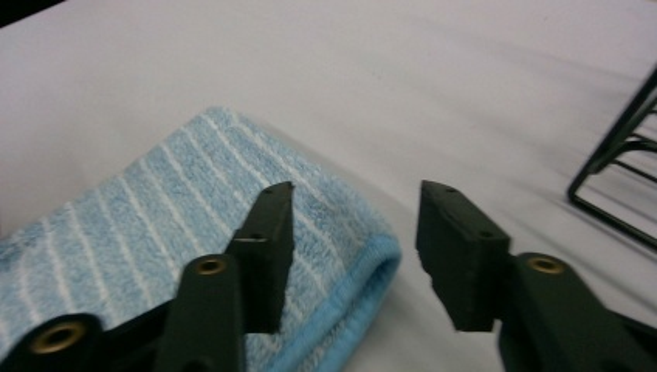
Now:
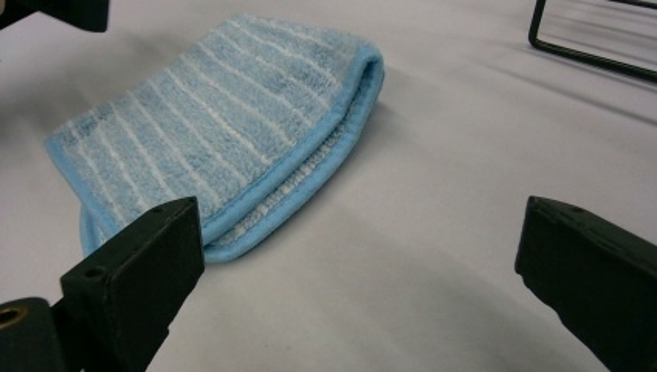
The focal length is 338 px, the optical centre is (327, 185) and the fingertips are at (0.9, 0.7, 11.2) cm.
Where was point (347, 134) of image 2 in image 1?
[348, 331]
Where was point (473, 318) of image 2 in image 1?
out of view
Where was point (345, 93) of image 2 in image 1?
[348, 287]
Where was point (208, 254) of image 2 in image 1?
out of view
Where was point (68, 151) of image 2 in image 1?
out of view
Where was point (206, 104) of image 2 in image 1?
[167, 252]
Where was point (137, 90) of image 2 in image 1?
[79, 206]
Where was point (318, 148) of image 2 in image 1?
[310, 351]
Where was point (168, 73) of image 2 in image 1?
[122, 185]
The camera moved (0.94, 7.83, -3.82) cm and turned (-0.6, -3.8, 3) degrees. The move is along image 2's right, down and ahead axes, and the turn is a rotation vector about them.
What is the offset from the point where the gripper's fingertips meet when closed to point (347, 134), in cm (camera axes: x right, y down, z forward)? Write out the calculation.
Same point in image 1: (348, 331)
Lens distortion: small
Without the rotation = (348, 331) rotated by (0.6, 3.8, -3) degrees = (378, 326)
Shift in y = 326 - 134 = 192 px
Pixels from centre = 326 - 185 = 141 px
Depth = (focal length × move down - pixels from centre × move ahead) / shift = (338 × 7.83 - 141 × (-3.82)) / 192 = (2646.54 - (-538.62)) / 192 = 3185.16 / 192 = 16.6 cm
Right of the camera = (x - centre x) × depth / focal length = (347 - 327) × 16.6 / 338 = 1.0 cm
Down from the camera = (y - centre y) × depth / focal length = (134 - 185) × 16.6 / 338 = -2.5 cm
Offset = (right, down, depth) - fingertips = (1.0, -2.5, 16.6) - (0.9, 0.7, 11.2) = (0.1, -3.2, 5.4) cm
Between the fingers? no
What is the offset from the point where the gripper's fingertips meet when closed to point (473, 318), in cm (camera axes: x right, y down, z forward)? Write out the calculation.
Same point in image 1: out of view, so can't triangulate
Estimated depth ≈ 12.0 cm
Right of the camera = (x - centre x) × depth / focal length = (473 - 327) × 12.0 / 338 = 5.2 cm
Down from the camera = (y - centre y) × depth / focal length = (318 - 185) × 12.0 / 338 = 4.7 cm
Offset = (right, down, depth) - fingertips = (5.2, 4.7, 12.0) - (0.9, 0.7, 11.2) = (4.3, 4.0, 0.8) cm
Between the fingers? no
